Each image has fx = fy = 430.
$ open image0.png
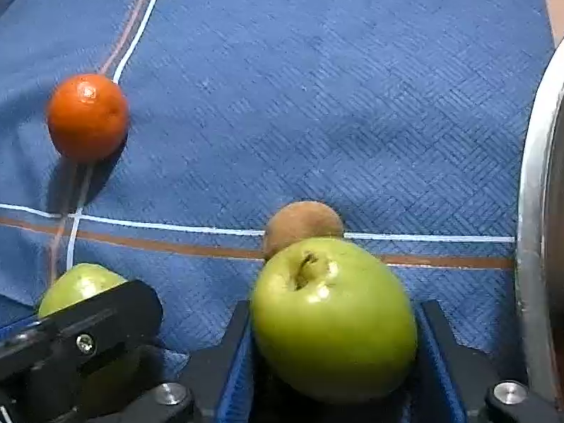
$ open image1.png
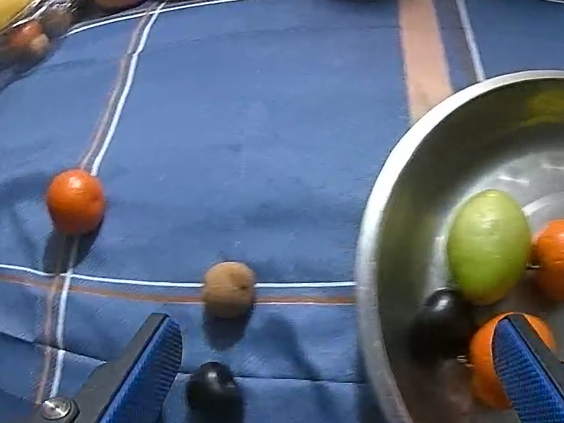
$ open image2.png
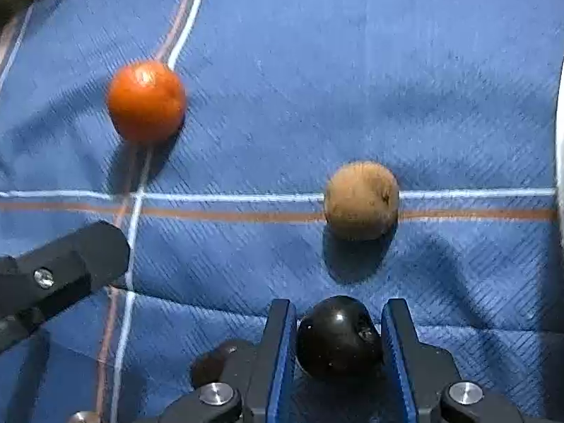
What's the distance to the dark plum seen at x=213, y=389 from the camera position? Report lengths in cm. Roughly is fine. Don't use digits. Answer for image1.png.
Sixteen centimetres.
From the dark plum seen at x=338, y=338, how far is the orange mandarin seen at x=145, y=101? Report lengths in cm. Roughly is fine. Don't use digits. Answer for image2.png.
Twelve centimetres.
